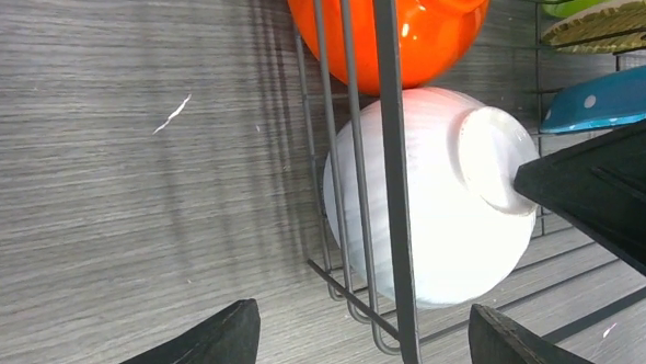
Question: Is the right half of the image free of the part of the white bowl located at (468,141)?
Answer: No.

Question: To fix the centring error on the orange bowl located at (439,13), should the camera be rotated left or right?
Answer: Right.

